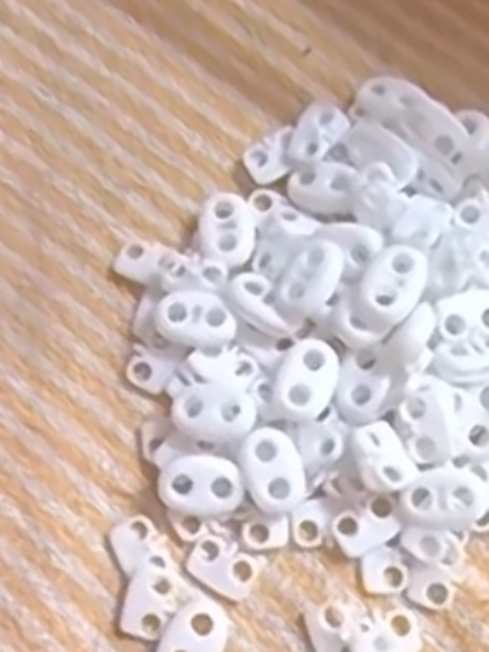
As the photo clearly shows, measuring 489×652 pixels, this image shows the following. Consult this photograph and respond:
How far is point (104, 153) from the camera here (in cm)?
32.8

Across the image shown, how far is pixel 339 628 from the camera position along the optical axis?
0.28 m

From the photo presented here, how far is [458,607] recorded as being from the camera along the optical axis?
0.29 m

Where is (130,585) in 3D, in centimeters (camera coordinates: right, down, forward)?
(-2.9, 6.7, 29.2)

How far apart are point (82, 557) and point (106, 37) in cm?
15.5

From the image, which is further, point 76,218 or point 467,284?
point 76,218

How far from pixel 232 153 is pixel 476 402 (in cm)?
10.3

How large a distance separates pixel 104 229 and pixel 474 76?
0.391 feet

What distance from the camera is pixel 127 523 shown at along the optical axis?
299mm

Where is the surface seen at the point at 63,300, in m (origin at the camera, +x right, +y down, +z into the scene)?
(-0.051, -0.007, 0.318)

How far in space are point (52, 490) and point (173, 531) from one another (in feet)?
0.12

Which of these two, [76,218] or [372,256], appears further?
[76,218]

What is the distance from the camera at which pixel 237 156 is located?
32.6 centimetres

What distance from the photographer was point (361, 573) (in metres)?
0.29

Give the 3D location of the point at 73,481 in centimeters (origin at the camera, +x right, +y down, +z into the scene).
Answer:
(-4.6, 4.2, 30.4)

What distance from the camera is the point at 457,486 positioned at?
0.940 ft

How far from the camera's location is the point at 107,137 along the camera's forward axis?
1.080ft

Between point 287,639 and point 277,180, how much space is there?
125 mm

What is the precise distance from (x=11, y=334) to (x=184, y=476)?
66 millimetres

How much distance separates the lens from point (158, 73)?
13.21 inches
